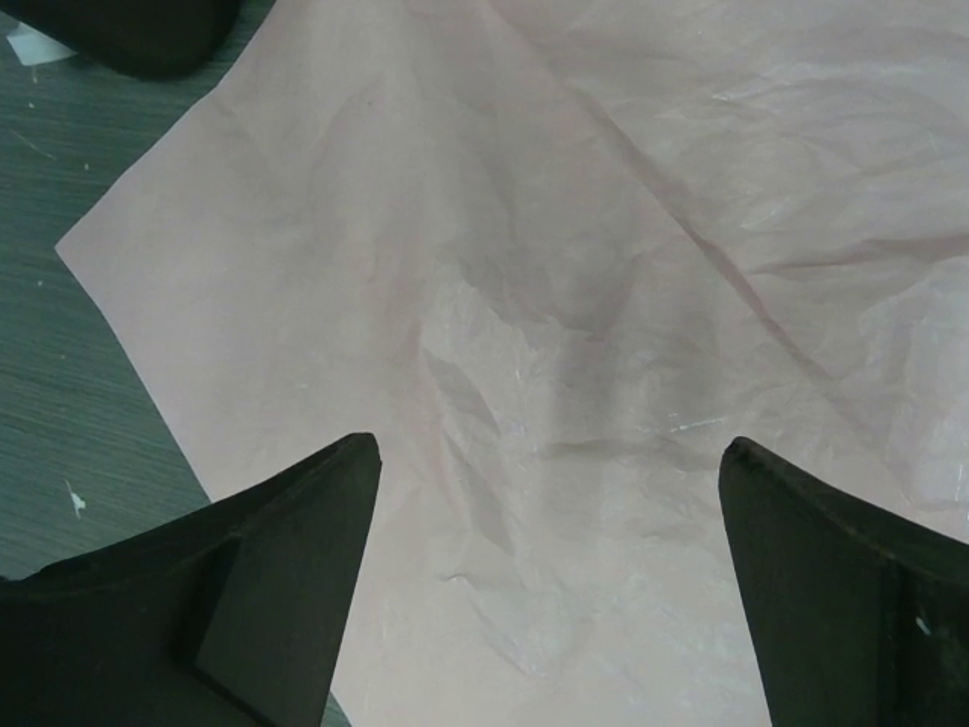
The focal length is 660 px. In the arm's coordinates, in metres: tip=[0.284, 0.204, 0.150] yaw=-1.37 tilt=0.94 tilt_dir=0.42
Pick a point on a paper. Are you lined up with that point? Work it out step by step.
Paper: at (557, 238)
Going straight down, the gripper lands at: (639, 425)
Error right in the picture ≈ -0.034 m
Error up in the picture ≈ 0.080 m
Picture right, in the arm's axes = (cos(yaw), sin(yaw)) = (cos(-1.37), sin(-1.37)) = (0.199, -0.980)
Picture up, in the arm's axes = (-sin(yaw), cos(yaw)) = (0.980, 0.199)
Move = error right × picture right + error up × picture up = -0.034 × (0.199, -0.980) + 0.080 × (0.980, 0.199) = (0.072, 0.049) m
New position = tip + move = (0.284, 0.204) + (0.072, 0.049) = (0.356, 0.253) m
Length of the move = √(0.072² + 0.049²) = 0.087 m
Lined up (within 0.02 m)? 0.087 ≥ 0.02, so no
